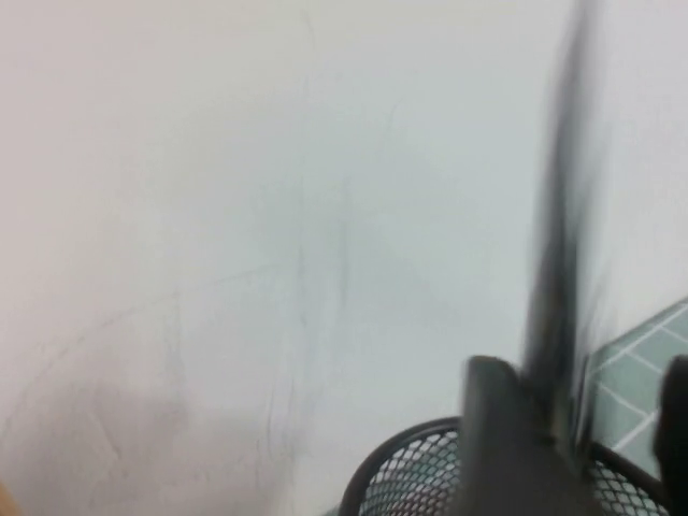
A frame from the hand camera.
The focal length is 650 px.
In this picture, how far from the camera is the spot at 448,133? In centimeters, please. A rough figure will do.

26 cm.

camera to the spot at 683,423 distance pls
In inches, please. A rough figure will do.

4 in.

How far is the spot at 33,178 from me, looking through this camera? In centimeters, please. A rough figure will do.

17 cm.

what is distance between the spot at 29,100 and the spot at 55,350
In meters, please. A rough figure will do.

0.07 m.

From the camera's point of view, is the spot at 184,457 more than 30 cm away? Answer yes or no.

No.

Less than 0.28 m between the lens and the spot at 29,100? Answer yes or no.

Yes.

